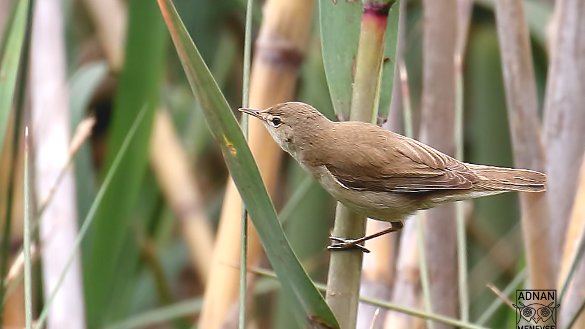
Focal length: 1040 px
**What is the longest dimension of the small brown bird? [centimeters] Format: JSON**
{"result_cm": 13}

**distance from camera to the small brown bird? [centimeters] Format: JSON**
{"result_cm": 45}

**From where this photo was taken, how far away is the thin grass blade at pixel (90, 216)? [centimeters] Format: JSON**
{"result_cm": 42}

